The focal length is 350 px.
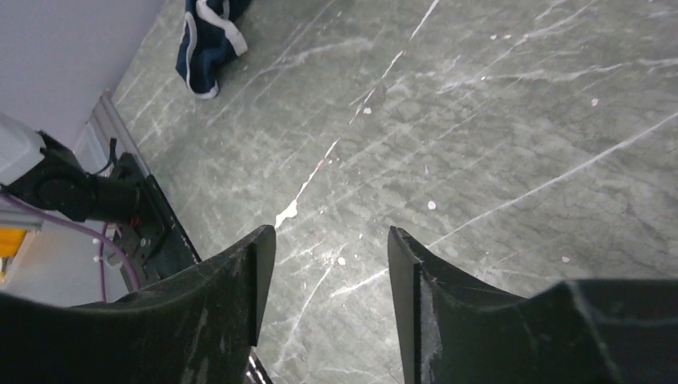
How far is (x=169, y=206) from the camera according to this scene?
0.479 metres

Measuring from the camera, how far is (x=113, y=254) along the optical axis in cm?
51.1

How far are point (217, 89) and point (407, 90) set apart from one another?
27.8 cm

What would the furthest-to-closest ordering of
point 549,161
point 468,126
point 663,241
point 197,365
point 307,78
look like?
point 307,78 → point 468,126 → point 549,161 → point 663,241 → point 197,365

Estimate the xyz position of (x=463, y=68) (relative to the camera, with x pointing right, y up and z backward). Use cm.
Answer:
(9.9, 10.2, -28.9)

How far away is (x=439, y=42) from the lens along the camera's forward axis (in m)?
0.306

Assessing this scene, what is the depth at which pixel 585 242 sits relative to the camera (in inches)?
8.67

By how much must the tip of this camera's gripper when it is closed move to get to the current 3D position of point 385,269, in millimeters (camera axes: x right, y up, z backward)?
(39, -47, -140)

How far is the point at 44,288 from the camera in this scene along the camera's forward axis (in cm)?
63.4

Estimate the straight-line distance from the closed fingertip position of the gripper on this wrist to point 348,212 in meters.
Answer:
0.171

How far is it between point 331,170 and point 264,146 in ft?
0.338

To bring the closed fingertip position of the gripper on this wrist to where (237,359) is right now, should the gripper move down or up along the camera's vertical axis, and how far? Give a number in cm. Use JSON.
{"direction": "down", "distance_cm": 3.0}

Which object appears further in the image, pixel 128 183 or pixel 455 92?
pixel 128 183

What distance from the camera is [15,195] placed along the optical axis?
15.01 inches

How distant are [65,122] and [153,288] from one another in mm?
764

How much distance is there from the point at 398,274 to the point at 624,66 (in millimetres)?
229

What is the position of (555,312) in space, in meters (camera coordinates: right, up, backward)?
(0.023, -0.014, -0.038)

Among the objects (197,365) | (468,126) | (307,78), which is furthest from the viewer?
(307,78)

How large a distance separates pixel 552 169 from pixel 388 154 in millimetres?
129

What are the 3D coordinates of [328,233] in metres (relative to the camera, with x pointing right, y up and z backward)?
(-0.016, -0.040, -0.327)

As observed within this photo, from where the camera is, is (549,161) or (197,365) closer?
(197,365)

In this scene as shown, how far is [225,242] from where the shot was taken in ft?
1.311

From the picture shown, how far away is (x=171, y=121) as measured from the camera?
20.38 inches

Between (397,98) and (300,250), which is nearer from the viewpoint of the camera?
(397,98)

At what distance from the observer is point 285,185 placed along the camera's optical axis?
0.368 meters

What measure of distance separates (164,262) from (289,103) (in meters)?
0.266

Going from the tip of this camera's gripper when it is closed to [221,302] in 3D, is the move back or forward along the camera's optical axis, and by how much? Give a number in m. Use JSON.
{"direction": "back", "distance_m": 0.062}
